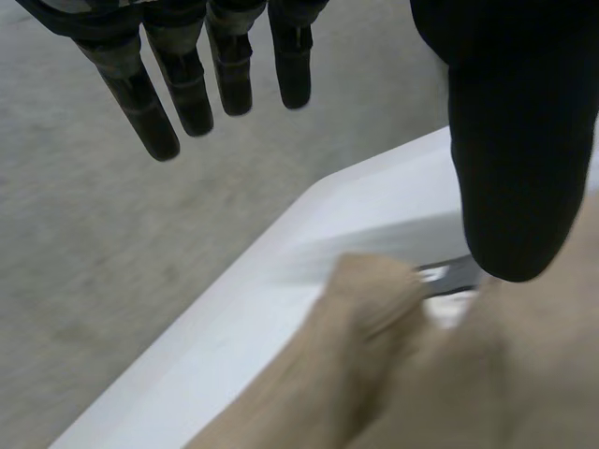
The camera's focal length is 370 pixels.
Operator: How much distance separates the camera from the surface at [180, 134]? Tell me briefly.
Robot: 0.749 m, roughly.
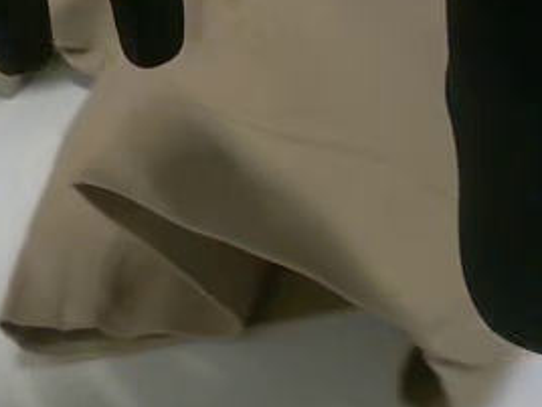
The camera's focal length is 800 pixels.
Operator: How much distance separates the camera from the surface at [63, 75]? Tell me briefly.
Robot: 0.401 m, roughly.
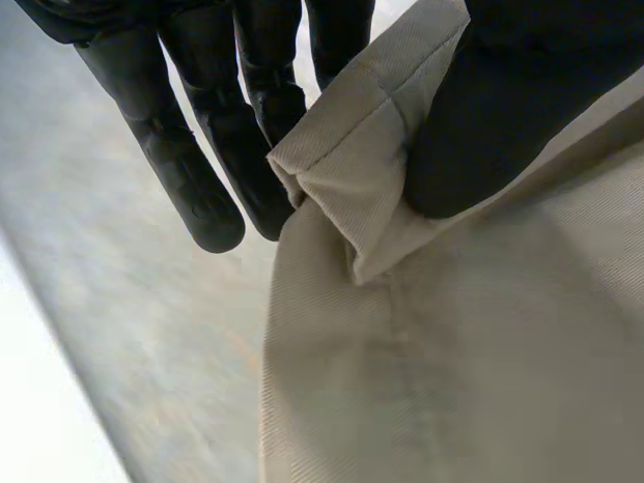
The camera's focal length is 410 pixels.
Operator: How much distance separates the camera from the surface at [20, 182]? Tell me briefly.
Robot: 0.798 m, roughly.
